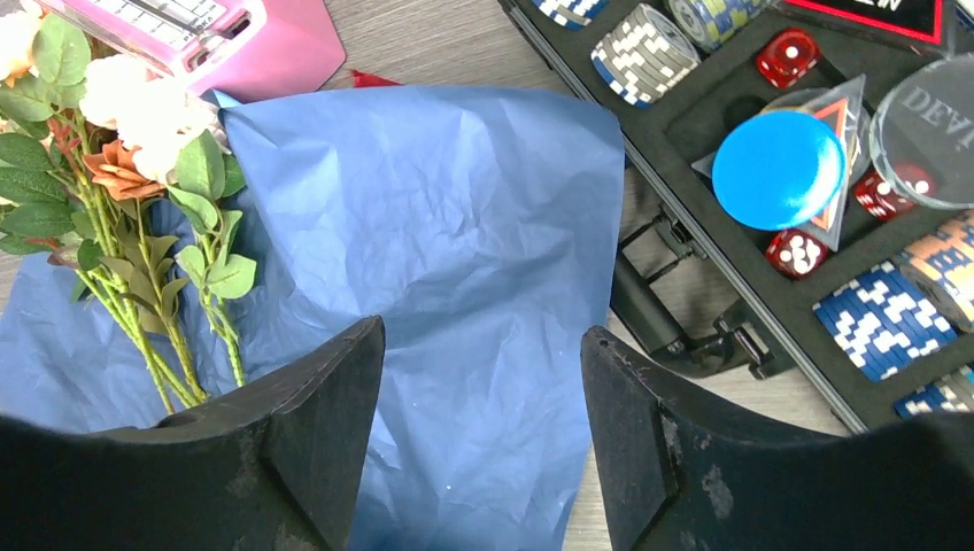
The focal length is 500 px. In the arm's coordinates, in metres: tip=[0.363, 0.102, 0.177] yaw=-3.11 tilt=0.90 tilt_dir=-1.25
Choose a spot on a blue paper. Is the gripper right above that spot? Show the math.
Blue paper: at (434, 192)
Spot straight below the gripper: (563, 302)
Gap right in the image ~ -0.059 m
Gap up in the image ~ 0.056 m
Image right, in the arm's axes = (cos(yaw), sin(yaw)) = (cos(-3.11), sin(-3.11)) = (-1.000, -0.032)
Image up, in the arm's axes = (-sin(yaw), cos(yaw)) = (0.032, -1.000)
Move = gap right * image right + gap up * image up = -0.059 * (-1.000, -0.032) + 0.056 * (0.032, -1.000) = (0.061, -0.054) m
Goal = tip + move = (0.363, 0.102) + (0.061, -0.054) = (0.424, 0.048) m
Distance to move = sqrt(0.061**2 + (-0.054)**2) = 0.081 m
Lined up (within 0.02 m)? 0.081 >= 0.02, so no
